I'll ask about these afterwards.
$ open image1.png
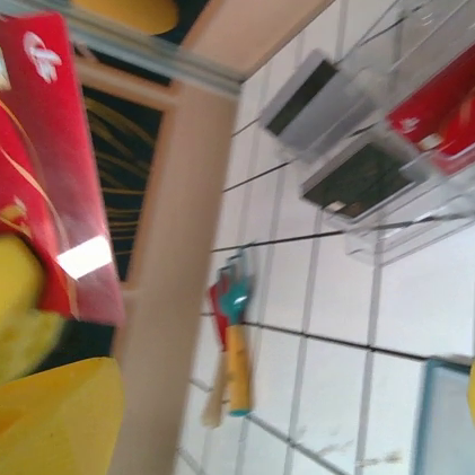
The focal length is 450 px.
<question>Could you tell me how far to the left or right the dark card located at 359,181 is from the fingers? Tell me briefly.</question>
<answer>About 5.1 centimetres to the right, I think.</answer>
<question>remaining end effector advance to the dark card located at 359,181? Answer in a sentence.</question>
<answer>That'd be 23.1 centimetres.</answer>
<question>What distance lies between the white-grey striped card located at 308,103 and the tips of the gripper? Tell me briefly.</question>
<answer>Roughly 26.0 centimetres.</answer>
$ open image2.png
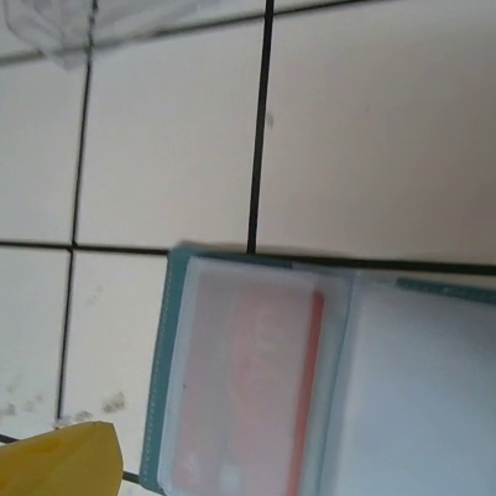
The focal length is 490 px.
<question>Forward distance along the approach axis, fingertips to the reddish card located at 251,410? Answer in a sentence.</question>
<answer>The reddish card located at 251,410 is 6.9 centimetres ahead.</answer>
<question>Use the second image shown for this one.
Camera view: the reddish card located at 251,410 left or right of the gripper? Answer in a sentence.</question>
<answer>I'd say left.</answer>
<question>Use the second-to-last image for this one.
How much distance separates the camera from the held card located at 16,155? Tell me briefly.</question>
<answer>Approximately 12.2 centimetres.</answer>
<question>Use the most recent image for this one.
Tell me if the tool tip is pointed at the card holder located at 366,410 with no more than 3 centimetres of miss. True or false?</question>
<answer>false</answer>
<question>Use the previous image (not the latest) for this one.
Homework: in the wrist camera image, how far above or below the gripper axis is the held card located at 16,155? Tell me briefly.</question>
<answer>Roughly 3.3 centimetres up.</answer>
